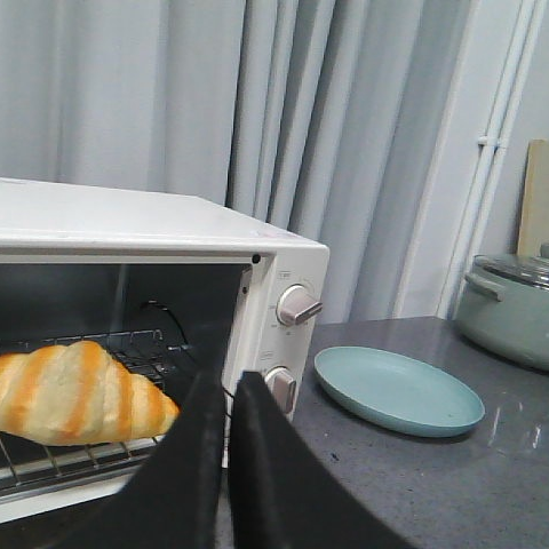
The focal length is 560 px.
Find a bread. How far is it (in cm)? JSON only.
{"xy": [50, 392], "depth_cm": 33.8}
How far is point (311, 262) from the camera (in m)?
0.460
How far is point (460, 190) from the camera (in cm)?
100.3
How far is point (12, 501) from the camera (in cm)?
35.0
